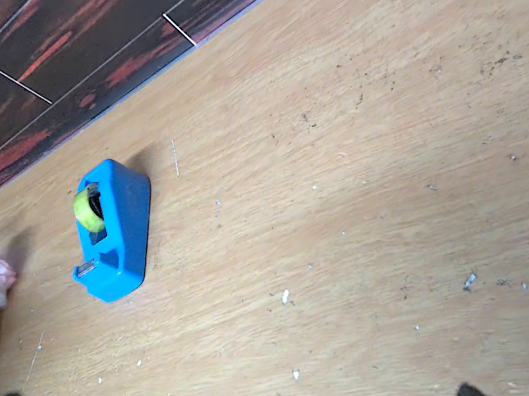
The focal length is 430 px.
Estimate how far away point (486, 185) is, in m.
0.235
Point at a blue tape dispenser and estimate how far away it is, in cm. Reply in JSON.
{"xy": [113, 193], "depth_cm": 39.7}
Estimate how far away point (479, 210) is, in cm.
23.1
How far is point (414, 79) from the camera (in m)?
0.297
